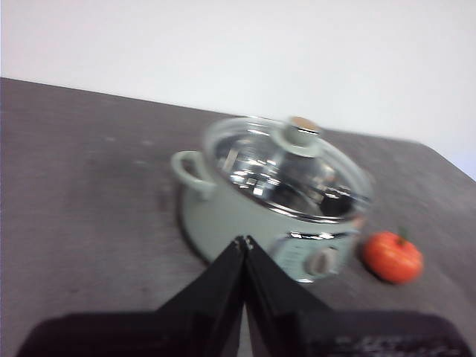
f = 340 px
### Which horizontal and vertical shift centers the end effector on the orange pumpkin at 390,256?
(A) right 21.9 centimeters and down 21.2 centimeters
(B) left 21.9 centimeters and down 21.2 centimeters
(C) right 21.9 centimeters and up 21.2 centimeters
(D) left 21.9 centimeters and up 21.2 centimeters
A

